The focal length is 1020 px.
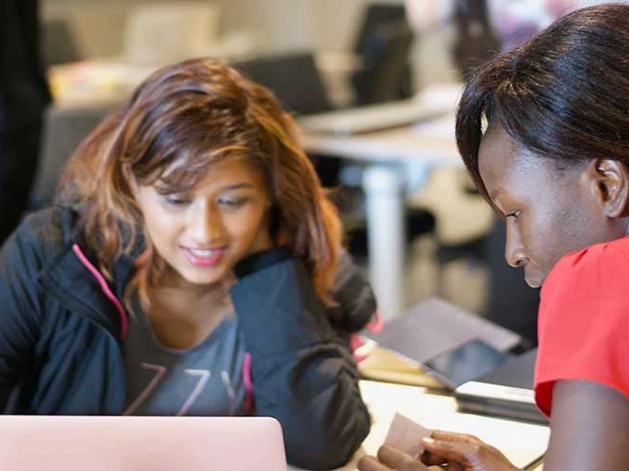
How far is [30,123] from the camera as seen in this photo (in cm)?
267

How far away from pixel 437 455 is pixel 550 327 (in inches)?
12.4

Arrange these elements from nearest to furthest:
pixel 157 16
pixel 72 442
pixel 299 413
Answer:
pixel 72 442, pixel 299 413, pixel 157 16

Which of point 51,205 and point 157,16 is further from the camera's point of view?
point 157,16

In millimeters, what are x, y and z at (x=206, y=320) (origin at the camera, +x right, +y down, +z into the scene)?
(-161, 127, 1510)

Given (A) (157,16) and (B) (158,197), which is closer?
(B) (158,197)

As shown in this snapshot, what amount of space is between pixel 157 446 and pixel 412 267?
10.5ft

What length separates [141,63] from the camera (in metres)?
4.89

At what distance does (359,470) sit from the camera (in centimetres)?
117

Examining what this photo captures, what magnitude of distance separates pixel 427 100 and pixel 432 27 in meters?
1.67

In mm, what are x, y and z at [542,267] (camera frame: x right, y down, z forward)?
(229, 33, 1028)

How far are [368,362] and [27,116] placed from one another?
4.70ft

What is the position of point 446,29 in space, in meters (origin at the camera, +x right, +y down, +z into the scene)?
(0.64, -0.99, 4.93)

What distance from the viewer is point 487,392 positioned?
140 centimetres

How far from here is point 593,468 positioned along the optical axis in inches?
33.6

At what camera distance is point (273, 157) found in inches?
56.8

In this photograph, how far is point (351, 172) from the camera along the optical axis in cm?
344

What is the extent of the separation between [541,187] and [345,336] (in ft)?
2.06

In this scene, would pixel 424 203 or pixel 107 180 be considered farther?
pixel 424 203

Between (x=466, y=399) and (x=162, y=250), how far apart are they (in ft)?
1.55

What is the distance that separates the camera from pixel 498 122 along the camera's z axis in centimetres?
101

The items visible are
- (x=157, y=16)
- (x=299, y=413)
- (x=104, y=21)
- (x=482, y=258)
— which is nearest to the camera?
(x=299, y=413)

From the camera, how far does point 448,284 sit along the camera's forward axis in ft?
13.2
